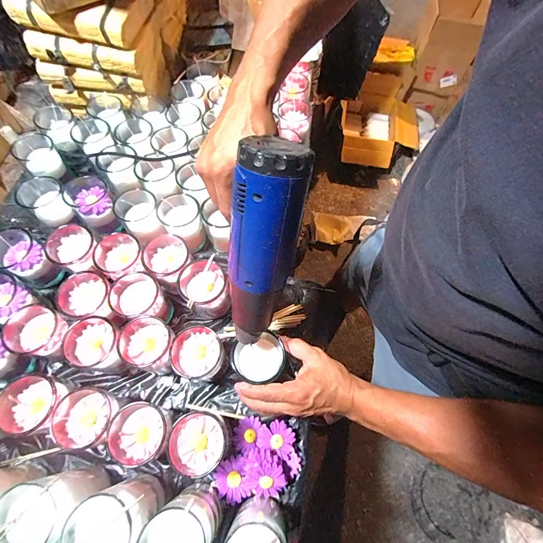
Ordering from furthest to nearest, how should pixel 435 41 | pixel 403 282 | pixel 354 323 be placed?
1. pixel 435 41
2. pixel 354 323
3. pixel 403 282

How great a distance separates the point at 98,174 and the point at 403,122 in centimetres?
144.7

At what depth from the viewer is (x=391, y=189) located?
153.2cm

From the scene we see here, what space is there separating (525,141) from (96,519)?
1.630 ft

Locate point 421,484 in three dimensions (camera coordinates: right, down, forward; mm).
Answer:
(501, 710, 1015)

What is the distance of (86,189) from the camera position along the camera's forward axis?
53.8 centimetres

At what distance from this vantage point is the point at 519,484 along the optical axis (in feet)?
0.887

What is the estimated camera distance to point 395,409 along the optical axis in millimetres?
354

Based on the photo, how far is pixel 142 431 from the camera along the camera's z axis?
0.394 m

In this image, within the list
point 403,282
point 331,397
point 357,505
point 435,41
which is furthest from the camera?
point 435,41

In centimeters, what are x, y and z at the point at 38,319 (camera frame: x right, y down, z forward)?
(-34.0, 7.0, 44.6)

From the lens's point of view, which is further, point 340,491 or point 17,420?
point 340,491

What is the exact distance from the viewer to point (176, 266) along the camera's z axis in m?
0.512

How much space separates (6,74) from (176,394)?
1.997 meters

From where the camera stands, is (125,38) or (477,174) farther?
(125,38)

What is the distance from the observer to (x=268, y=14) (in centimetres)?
30.8

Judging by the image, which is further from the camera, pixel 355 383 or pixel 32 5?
pixel 32 5

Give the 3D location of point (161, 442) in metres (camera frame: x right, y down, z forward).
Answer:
(-0.136, 0.211, 0.376)

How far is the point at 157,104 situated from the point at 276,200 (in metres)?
0.548

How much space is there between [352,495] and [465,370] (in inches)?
34.93

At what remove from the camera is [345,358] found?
48.57 inches

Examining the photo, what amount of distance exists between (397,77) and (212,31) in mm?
1164

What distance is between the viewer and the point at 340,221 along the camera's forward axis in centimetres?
141.2
